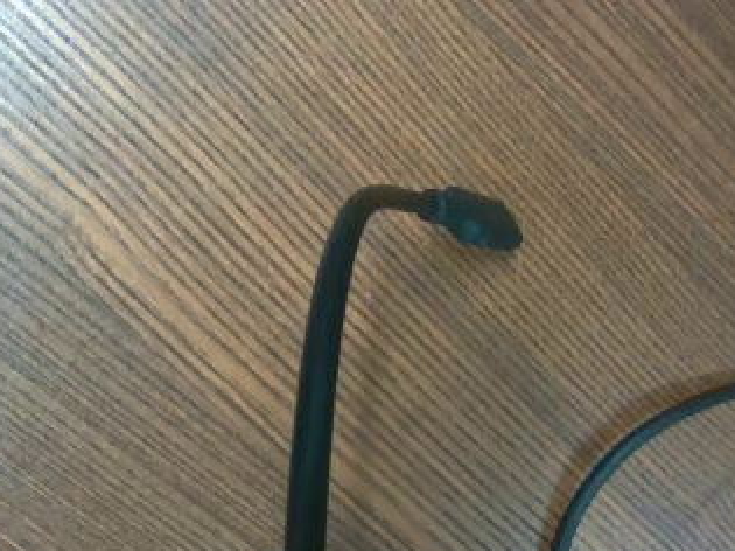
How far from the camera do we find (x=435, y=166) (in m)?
0.178

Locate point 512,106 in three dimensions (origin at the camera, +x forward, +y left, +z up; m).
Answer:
(0.181, -0.033, 0.039)

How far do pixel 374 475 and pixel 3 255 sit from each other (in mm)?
98

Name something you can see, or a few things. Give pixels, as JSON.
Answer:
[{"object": "cable", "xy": [313, 395]}]

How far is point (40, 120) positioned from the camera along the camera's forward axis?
0.158 metres

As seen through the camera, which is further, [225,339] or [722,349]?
[722,349]

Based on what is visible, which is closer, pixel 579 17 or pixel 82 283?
pixel 82 283

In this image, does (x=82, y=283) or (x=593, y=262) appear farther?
(x=593, y=262)

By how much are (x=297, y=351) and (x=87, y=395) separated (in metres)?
0.048

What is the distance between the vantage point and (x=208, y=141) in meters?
0.166

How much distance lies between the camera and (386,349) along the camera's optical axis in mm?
178

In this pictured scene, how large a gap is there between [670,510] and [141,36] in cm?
17.3

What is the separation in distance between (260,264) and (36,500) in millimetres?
73

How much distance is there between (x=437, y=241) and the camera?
0.179m

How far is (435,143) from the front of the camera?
17.7 cm

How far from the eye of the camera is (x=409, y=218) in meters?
0.177

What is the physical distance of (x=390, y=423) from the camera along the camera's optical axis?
0.179 m

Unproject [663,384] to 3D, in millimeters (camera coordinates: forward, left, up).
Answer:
(195, -74, -28)
